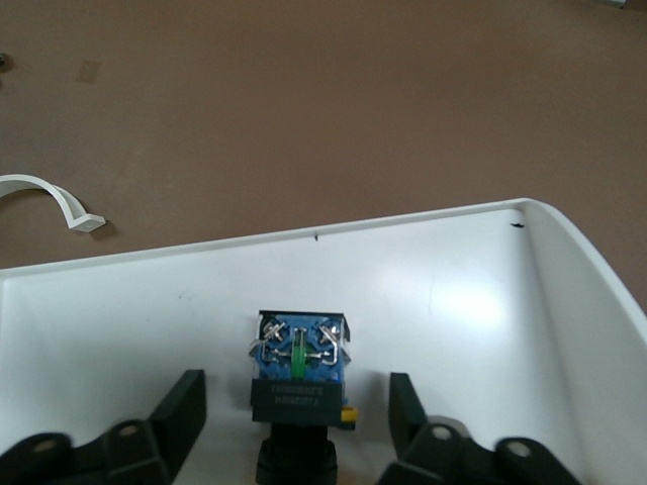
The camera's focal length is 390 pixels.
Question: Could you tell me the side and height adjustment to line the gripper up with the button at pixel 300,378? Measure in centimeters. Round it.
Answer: 0 to the right, 1 up

